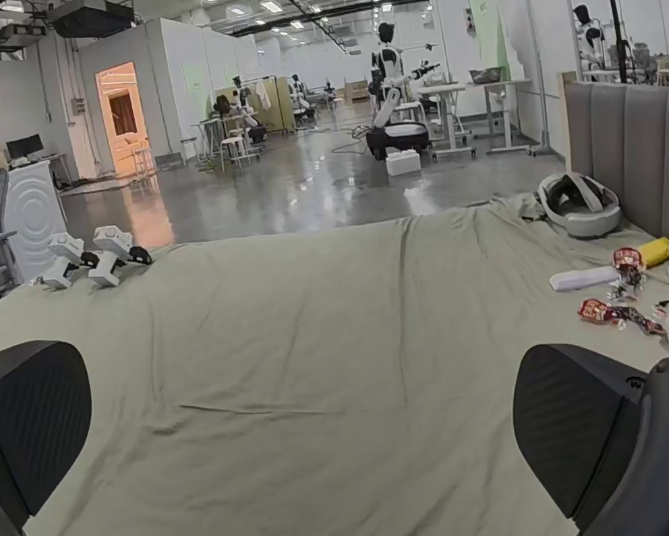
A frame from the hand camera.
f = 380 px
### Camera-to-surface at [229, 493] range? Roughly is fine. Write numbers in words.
eighteen inches

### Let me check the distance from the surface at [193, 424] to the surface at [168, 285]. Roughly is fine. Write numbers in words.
twenty-two inches

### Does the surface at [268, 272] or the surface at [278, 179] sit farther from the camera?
the surface at [278, 179]

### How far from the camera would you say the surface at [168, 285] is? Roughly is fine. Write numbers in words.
forty-one inches

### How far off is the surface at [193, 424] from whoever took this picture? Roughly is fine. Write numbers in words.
twenty-two inches

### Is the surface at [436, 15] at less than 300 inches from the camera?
yes

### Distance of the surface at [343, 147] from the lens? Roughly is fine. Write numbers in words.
two hundred twelve inches

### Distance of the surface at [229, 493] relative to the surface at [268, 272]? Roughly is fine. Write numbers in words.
twenty-six inches

